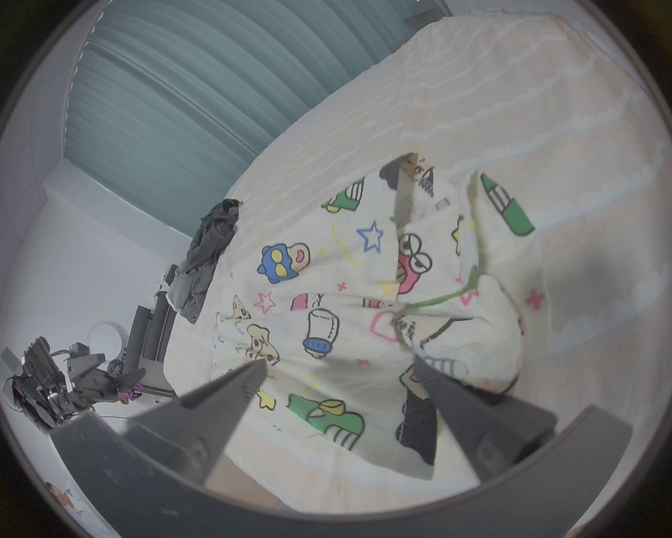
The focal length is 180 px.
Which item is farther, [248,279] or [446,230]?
[248,279]

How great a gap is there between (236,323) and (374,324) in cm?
16.2

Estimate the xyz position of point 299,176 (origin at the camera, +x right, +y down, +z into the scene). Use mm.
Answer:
(-77, -202, 362)

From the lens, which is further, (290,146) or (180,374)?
(290,146)

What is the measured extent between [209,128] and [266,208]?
1.477 m

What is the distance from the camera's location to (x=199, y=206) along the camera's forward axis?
5.654ft

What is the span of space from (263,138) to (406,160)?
1.654 m

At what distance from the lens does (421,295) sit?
0.339 ft

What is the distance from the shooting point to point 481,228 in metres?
0.086

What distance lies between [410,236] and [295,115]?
61.79 inches

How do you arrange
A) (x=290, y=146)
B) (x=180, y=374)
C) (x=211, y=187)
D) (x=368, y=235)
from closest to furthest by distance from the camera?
(x=368, y=235) < (x=180, y=374) < (x=290, y=146) < (x=211, y=187)

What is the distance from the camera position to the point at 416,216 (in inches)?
4.18

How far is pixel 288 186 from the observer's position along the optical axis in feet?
1.236

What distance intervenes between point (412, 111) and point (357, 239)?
0.798ft

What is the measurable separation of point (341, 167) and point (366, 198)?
17.5cm

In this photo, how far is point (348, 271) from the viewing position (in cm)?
14.2

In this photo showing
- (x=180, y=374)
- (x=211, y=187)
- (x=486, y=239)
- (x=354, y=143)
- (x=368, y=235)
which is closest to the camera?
(x=486, y=239)

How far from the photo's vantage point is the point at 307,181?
322 millimetres

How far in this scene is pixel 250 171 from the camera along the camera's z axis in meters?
0.990

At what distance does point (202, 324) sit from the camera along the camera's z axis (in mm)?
405

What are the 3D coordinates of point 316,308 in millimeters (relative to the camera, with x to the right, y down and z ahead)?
(-14, 30, 137)

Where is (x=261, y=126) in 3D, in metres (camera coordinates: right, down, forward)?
(-0.587, -1.134, 1.152)

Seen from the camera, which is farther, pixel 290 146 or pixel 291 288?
pixel 290 146
